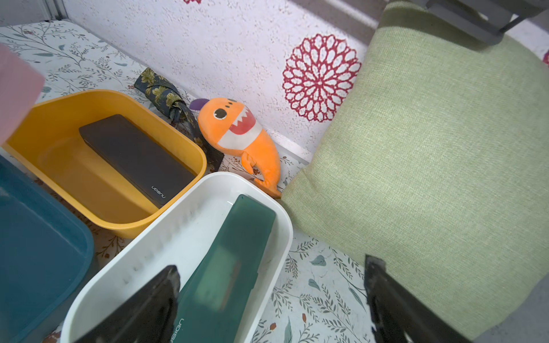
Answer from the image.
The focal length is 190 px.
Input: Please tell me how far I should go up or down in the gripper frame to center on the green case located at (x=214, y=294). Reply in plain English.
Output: The up/down move of the end effector in its own frame that lines it up with the green case located at (x=214, y=294) is 14.1 cm down.
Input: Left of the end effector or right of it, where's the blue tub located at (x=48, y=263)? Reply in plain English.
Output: To center on the blue tub located at (x=48, y=263), the arm must translate left.
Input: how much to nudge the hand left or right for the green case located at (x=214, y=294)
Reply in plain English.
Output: The side-to-side move that centers the gripper on the green case located at (x=214, y=294) is 7.0 cm to the left.
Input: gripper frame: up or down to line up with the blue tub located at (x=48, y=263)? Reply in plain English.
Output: For pointing at the blue tub located at (x=48, y=263), the required vertical shift in the gripper frame is down.
